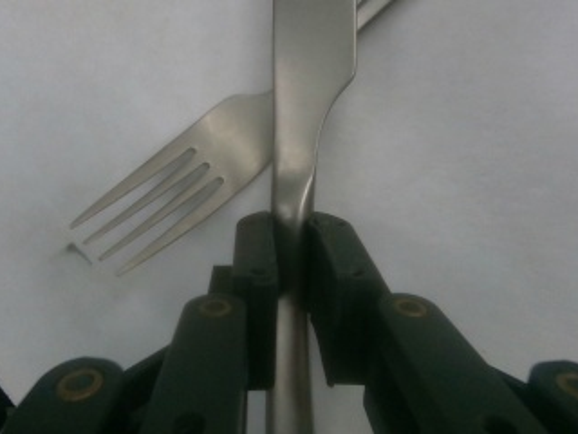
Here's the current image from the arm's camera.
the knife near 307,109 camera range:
0.089 m
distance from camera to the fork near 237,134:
0.114 m
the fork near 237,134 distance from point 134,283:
0.055 m
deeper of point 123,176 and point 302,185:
point 123,176
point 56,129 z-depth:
0.114 m
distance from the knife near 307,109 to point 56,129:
0.079 m
